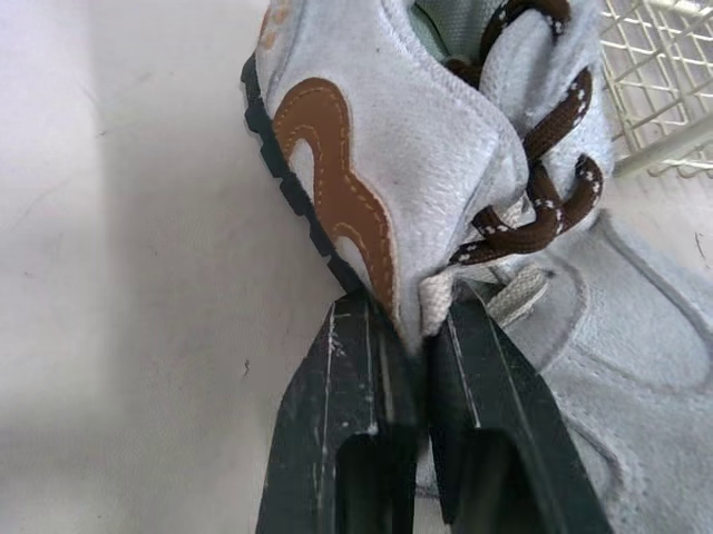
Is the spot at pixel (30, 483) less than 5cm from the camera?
nope
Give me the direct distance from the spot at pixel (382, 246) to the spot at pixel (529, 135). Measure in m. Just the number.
0.032
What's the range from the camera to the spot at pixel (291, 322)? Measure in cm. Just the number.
11.3
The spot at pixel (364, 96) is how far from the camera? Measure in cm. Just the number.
7.9
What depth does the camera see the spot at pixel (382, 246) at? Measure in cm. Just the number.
7.4
